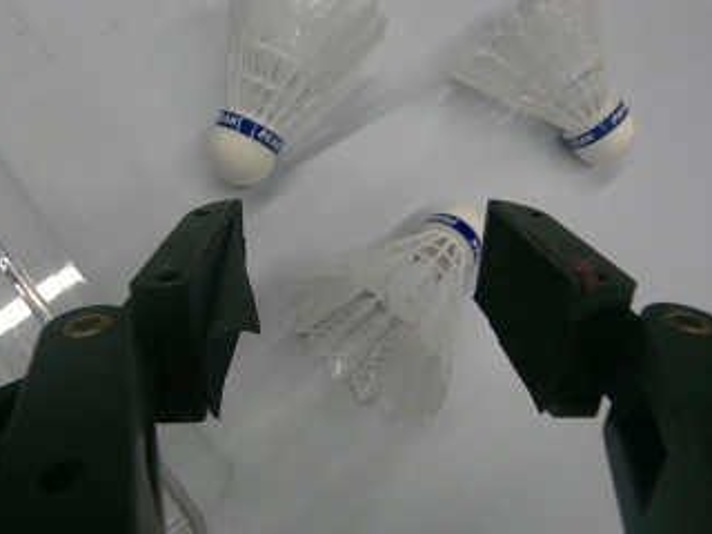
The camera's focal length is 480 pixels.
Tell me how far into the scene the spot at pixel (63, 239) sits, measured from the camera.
17.6 centimetres or so.
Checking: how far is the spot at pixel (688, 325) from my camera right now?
About 7.7 centimetres.
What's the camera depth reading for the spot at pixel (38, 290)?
Its depth is about 17.0 centimetres.
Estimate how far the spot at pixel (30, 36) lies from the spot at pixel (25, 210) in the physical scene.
It's about 7.5 centimetres.
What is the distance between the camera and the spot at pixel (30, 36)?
It's 19.2 centimetres away.
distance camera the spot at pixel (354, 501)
Around 17.3 centimetres.
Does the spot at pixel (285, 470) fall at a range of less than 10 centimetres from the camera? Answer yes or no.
No
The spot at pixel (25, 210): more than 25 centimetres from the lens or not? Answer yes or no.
No
